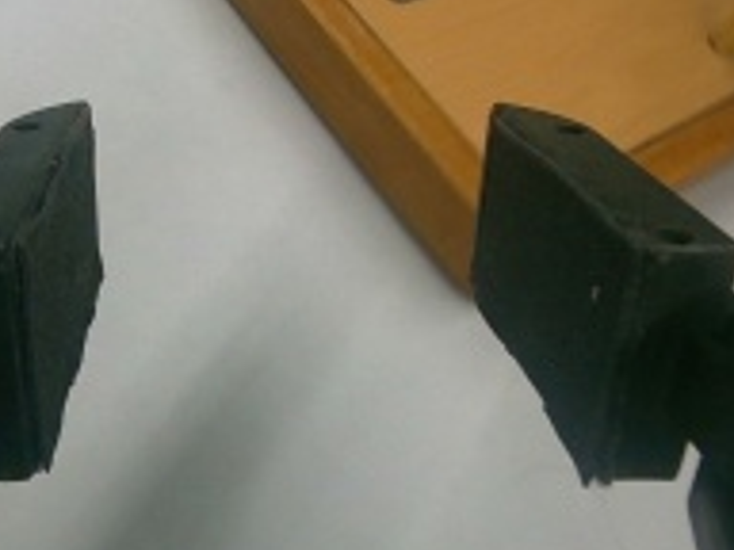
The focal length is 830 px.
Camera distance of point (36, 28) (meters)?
roughly 0.168 m
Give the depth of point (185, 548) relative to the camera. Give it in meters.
roughly 0.129 m
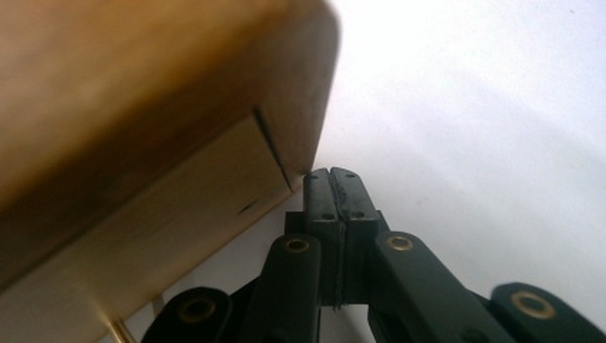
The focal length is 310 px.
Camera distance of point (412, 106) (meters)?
roughly 0.143 m
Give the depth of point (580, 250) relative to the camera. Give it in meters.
roughly 0.103 m
